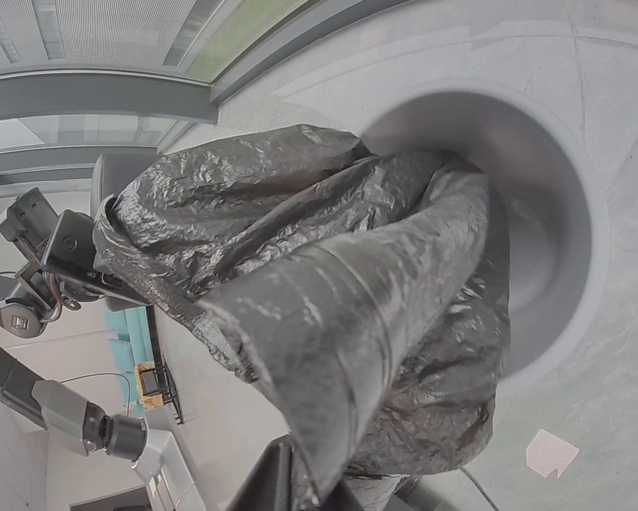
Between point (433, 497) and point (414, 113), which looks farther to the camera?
point (433, 497)

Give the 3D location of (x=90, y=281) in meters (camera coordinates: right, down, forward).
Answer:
(-0.187, 0.014, 0.167)

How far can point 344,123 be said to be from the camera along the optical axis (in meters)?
0.533

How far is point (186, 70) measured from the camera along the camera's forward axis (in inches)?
32.12

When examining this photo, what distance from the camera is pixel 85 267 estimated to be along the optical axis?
162 mm

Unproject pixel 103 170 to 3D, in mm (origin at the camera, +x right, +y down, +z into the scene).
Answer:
(-355, -161, 354)

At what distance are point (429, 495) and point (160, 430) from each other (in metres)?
0.539

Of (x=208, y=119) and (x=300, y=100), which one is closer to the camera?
(x=300, y=100)

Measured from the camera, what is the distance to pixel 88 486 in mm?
2488

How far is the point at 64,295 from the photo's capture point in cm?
18.0

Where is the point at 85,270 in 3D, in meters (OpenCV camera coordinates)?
(-0.187, 0.004, 0.163)

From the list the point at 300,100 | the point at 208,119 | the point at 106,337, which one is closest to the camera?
the point at 300,100

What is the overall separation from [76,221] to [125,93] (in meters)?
0.985

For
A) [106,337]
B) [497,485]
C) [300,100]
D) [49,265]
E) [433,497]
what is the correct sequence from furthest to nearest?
[106,337] → [300,100] → [433,497] → [497,485] → [49,265]

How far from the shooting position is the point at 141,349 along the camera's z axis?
10.032ft

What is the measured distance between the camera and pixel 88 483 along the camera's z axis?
100.01 inches

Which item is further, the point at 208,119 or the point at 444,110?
the point at 208,119

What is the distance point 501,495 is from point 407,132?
53.8cm

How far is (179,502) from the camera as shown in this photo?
242 millimetres

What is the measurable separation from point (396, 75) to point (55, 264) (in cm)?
55.8

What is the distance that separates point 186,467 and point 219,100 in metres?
1.194

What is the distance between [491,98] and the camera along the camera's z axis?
141 mm

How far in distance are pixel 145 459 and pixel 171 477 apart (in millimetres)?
88
